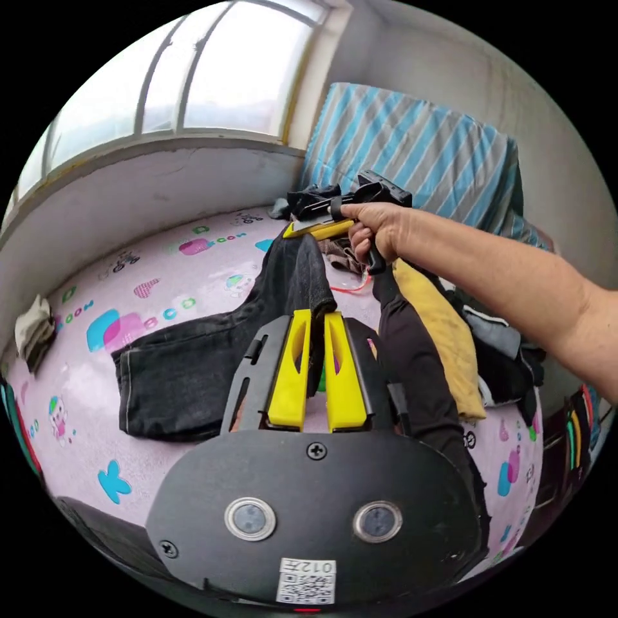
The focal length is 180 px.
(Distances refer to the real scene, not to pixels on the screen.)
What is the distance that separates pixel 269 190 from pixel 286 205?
325mm

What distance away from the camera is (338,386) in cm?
7.5

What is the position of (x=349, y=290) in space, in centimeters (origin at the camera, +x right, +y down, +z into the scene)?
(15.6, -10.5, 75.9)

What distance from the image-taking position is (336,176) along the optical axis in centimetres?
111.6

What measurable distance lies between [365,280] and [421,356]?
18.13 inches

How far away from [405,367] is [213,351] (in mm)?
485

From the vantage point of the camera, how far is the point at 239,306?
0.53m

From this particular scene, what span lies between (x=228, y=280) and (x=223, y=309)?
5.87 inches

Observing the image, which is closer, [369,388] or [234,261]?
[369,388]

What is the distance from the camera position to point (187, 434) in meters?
0.27

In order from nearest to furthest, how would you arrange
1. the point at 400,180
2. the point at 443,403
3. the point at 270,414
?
the point at 270,414
the point at 443,403
the point at 400,180

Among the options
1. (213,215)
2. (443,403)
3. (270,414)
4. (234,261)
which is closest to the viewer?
(270,414)

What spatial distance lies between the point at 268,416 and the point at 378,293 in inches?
28.83

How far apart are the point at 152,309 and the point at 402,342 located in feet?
2.61

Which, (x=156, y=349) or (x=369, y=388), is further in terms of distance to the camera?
(x=156, y=349)

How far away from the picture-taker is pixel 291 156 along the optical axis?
116.6 cm

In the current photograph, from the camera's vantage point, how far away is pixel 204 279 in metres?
0.62

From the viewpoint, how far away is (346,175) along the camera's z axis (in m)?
1.08

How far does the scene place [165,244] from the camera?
0.72 m

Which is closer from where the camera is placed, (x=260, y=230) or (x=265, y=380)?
(x=265, y=380)

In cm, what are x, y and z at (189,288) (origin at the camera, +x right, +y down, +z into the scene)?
(-44.9, -9.4, 56.6)

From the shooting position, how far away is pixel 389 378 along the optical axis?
77 millimetres

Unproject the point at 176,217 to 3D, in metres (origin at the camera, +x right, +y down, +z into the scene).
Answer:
(-0.846, -0.600, 0.839)
